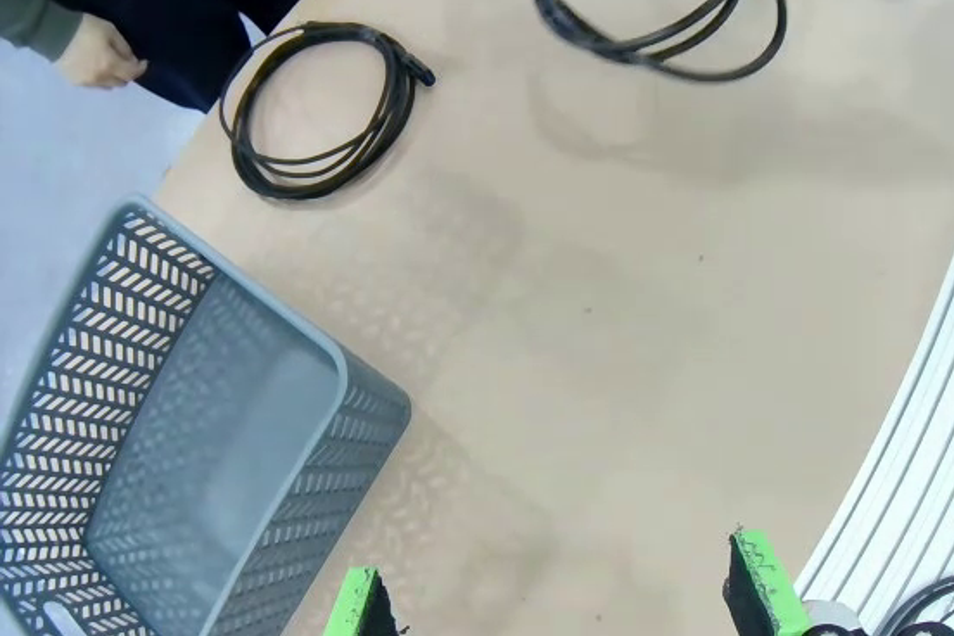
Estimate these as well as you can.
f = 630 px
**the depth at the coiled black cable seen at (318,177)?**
approximately 44.1 centimeters

